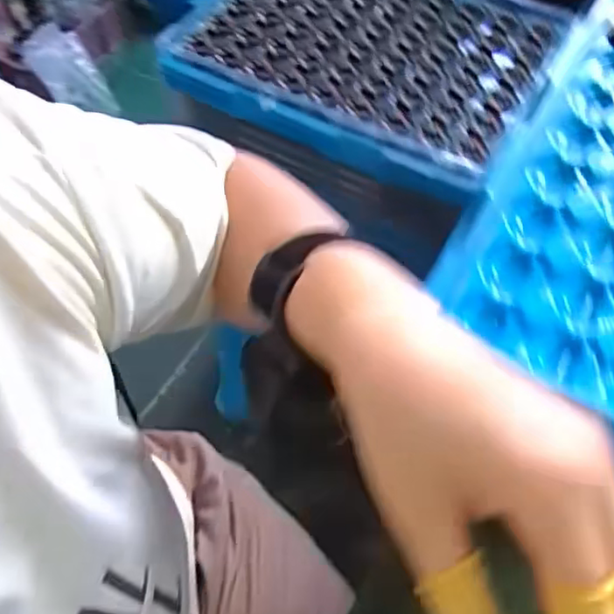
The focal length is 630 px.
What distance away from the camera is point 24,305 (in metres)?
0.222

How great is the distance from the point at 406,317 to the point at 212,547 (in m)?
0.310

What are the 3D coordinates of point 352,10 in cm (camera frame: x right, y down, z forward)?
(5.0, -32.7, 67.5)

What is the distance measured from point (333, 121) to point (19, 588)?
47.2 centimetres

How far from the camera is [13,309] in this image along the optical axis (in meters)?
0.219

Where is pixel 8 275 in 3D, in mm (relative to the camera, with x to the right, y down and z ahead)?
(-101, -11, 215)

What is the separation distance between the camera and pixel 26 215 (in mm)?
223

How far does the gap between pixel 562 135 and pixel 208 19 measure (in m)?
0.439

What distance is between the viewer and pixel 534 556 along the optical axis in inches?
7.40

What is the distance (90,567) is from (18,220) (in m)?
0.138

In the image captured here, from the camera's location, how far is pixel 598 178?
37.4 cm

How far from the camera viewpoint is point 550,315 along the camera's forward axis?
0.324 m

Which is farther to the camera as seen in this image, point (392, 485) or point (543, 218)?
point (543, 218)

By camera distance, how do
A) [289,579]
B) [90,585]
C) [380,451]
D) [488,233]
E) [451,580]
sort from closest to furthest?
[451,580]
[380,451]
[90,585]
[488,233]
[289,579]

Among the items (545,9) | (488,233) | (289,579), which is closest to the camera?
(488,233)

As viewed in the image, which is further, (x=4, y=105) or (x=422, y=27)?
(x=422, y=27)

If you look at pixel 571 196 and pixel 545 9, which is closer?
pixel 571 196

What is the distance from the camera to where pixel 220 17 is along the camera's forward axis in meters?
0.676

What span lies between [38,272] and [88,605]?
0.441 feet

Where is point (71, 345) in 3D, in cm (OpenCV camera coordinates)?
(-8.9, 1.4, 24.2)

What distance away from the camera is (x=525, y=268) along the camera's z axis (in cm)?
34.5

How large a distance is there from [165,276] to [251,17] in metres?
0.487

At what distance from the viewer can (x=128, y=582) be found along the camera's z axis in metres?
0.272
